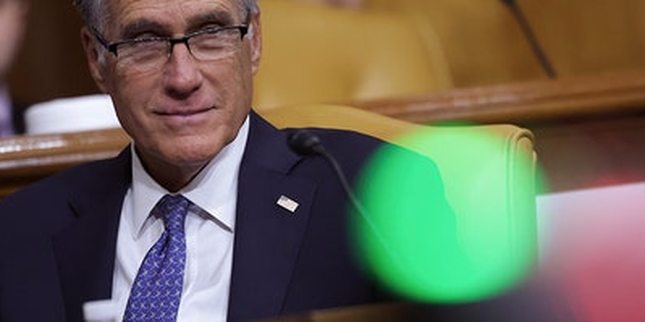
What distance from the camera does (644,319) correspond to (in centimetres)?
280

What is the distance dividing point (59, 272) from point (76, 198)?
22cm

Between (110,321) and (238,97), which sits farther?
(238,97)

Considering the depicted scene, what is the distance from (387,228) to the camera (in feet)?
12.9

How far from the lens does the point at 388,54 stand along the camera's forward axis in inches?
296

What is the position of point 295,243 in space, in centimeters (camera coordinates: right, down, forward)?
(-3, 10, 412)

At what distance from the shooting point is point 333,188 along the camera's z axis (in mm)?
4240

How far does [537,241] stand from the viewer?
3.90 meters

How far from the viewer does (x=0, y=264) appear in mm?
4258

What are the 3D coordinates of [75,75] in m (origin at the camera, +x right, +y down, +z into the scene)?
(-0.78, -0.27, 10.32)

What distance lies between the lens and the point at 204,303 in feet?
13.4

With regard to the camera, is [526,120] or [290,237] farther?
[526,120]

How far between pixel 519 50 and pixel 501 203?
280 inches

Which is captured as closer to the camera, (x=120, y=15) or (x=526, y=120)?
(x=120, y=15)

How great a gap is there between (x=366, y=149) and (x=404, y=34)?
3489 mm

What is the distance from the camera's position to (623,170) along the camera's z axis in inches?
220

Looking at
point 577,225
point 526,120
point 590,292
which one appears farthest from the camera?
point 526,120

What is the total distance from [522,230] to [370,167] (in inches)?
14.4

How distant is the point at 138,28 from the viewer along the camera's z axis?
13.8 feet

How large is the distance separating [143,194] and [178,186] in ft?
0.17

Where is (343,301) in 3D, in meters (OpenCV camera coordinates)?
(0.03, 0.17, 4.02)

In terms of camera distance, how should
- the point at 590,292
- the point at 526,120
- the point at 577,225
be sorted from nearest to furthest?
the point at 590,292, the point at 577,225, the point at 526,120

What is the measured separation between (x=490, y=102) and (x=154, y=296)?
166 centimetres
